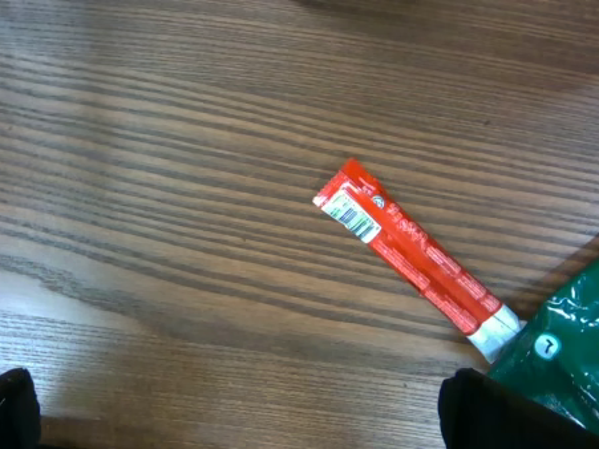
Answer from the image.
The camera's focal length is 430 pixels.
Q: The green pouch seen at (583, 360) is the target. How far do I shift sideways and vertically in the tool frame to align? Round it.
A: right 20 centimeters; down 10 centimeters
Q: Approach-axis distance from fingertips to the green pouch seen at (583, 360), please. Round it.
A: 12 centimeters
